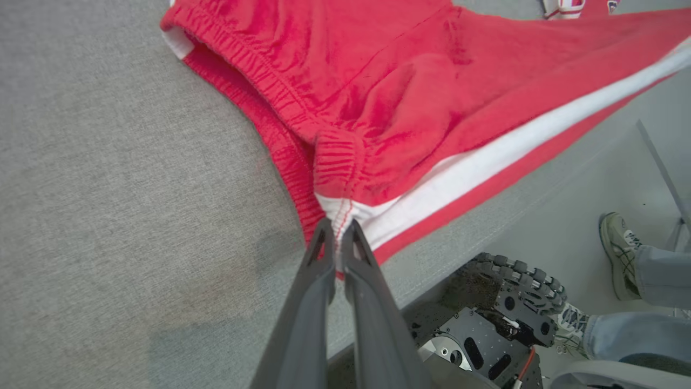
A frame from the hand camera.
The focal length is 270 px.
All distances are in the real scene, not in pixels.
The distance separating pixel (x=139, y=92) and pixel (x=176, y=174) is roughly 5.8 centimetres.
The picture puts pixel (x=218, y=274) at a depth of 17.0 centimetres.
A string stretched from pixel (x=97, y=370) to pixel (x=59, y=72) would measure 17.8 centimetres.
The straight-line distance between pixel (x=135, y=28) and pixel (x=218, y=274) is 17.3 centimetres.
Pixel (x=59, y=72) has a depth from the camera of 15.3 centimetres.
